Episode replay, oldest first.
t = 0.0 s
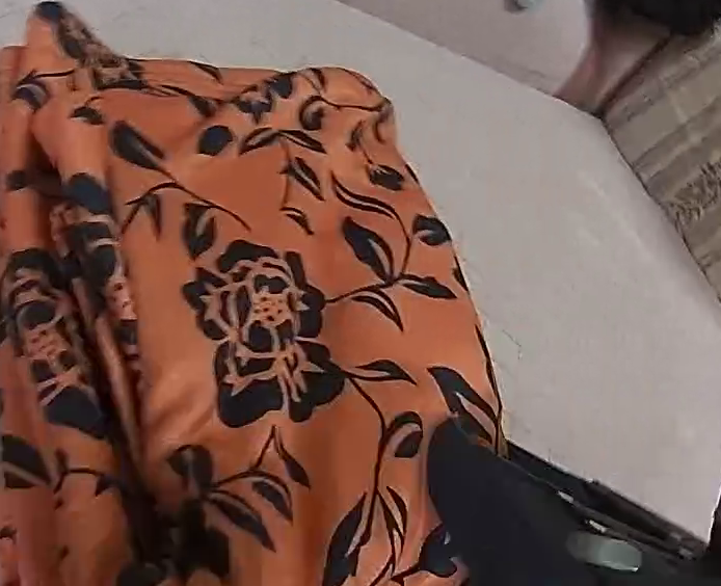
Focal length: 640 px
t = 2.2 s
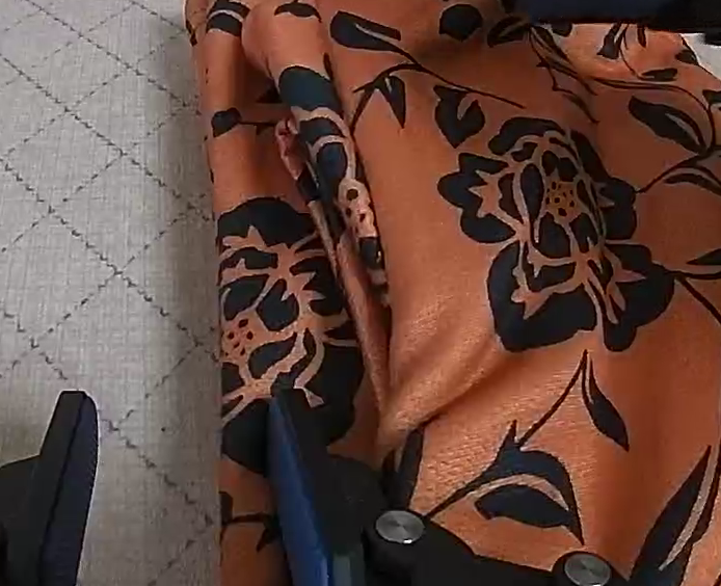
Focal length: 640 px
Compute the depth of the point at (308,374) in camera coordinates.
Roughly 13.9 centimetres
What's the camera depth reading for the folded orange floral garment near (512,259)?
Roughly 13.7 centimetres
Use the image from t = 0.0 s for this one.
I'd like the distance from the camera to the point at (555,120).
Roughly 87.9 centimetres
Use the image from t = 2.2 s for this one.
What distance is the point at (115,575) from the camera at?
Roughly 13.6 centimetres
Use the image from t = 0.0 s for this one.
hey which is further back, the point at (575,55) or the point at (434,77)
The point at (575,55)
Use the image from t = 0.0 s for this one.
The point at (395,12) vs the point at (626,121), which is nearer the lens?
The point at (395,12)
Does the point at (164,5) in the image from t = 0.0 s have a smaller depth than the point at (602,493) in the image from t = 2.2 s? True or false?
False
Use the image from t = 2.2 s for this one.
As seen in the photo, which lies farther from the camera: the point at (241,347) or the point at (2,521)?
The point at (241,347)
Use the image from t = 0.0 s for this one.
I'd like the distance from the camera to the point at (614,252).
Roughly 71.1 centimetres
